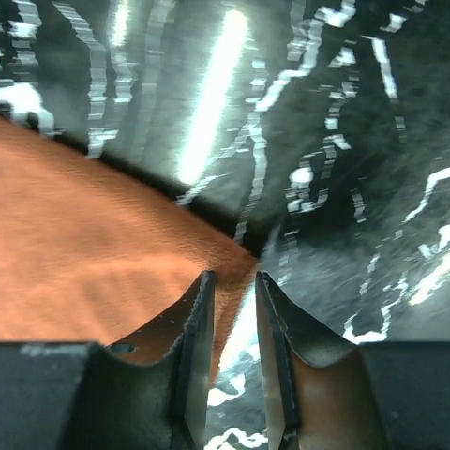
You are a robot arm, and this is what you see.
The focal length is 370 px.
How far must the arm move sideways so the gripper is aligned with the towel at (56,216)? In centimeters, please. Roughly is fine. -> 9 to the left
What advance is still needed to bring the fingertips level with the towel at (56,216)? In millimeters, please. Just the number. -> 46
